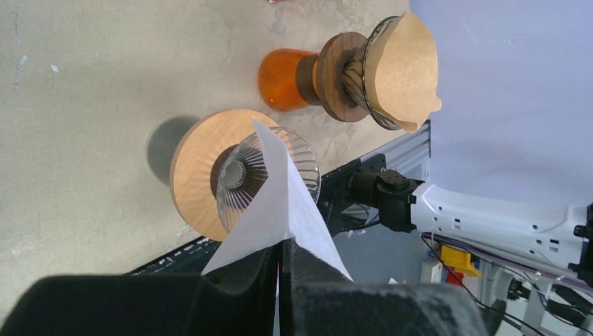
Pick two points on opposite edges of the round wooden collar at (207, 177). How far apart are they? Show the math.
Actual size ≈ 10.3 cm
Endpoints: (187, 222), (239, 109)
Size in the image = √((239 - 187)² + (222 - 109)²) = 124 px
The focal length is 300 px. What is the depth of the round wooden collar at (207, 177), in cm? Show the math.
Distance = focal length · actual size / size in the image = 300 · 10.3 / 124 = 24.9 cm
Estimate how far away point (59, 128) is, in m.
0.29
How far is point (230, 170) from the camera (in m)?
0.28
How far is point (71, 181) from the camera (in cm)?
30.4
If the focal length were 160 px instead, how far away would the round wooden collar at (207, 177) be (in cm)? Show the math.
Distance = focal length · actual size / size in the image = 160 · 10.3 / 124 = 13.3 cm
